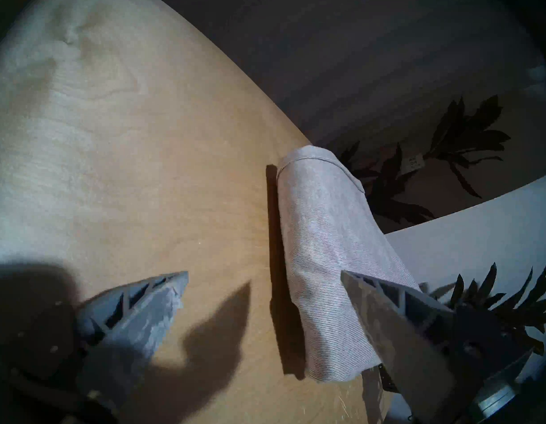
Input: Quick one: depth of pixel <360, 22>? A rough figure will do. Spell it out.
Output: Six hundred fifty-eight millimetres.
Input: Give the depth of pixel <147, 100> relative to the camera. A rough figure will do. Spell it out.
Output: One hundred forty-six millimetres.
Input: does pixel <74, 226> sit closer to the lens than pixel <318, 71> does
Write 1 for yes and 0 for no.
Output: 1
Input: Check whether the distance from the camera to pixel <445, 169> exceeds 610 millimetres. Write 1 for yes and 0 for no.
Output: 1
Input: Estimate how far from the lens pixel <325, 193> is. A rough figure will do. Spell it out.
Output: Two hundred eighteen millimetres.
Input: If you measured straight from pixel <74, 226> to pixel <352, 85> with a ruler, what would you get? A rough figure will do. Spell it out.
Output: One thousand one hundred two millimetres.
